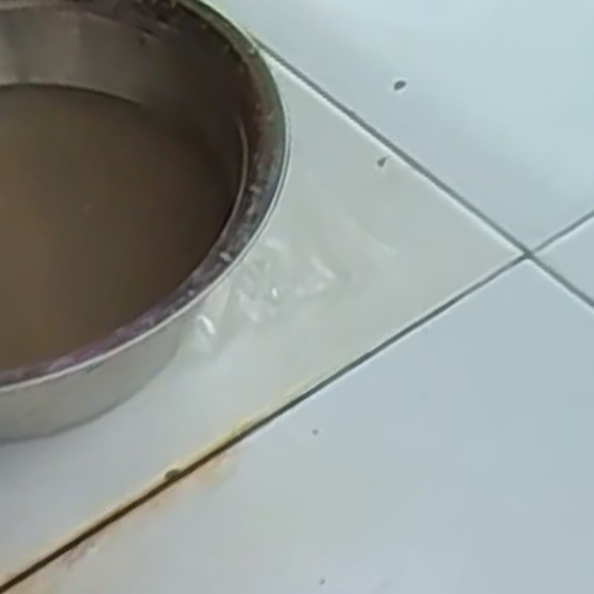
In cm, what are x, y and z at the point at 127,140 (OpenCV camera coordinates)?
(-8.9, -8.1, 58.5)

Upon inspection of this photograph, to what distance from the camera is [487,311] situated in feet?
1.78

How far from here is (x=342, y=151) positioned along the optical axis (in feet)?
1.98

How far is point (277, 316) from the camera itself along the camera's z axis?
0.53 metres

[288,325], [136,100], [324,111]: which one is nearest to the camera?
[288,325]

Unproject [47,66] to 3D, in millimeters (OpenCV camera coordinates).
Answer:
(-131, -120, 588)

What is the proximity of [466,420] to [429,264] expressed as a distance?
90 millimetres

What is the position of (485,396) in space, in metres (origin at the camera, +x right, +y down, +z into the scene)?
(0.084, 0.045, 0.501)

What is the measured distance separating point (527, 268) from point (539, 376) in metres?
0.07

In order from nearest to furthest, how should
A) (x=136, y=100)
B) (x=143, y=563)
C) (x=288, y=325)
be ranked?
(x=143, y=563) → (x=288, y=325) → (x=136, y=100)

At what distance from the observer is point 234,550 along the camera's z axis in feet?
1.48

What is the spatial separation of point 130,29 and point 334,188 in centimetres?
12.9

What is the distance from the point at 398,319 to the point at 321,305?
0.04 m

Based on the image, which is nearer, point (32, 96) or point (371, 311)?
point (371, 311)

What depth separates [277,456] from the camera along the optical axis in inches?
19.05

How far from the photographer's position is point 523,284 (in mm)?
554

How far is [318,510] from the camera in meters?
0.47

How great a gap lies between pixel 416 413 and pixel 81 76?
0.25 meters

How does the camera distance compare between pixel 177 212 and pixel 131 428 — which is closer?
pixel 131 428

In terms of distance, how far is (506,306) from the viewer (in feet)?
1.78

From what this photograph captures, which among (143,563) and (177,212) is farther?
(177,212)

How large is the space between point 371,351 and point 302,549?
0.11 m

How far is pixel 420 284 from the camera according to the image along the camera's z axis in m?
0.54
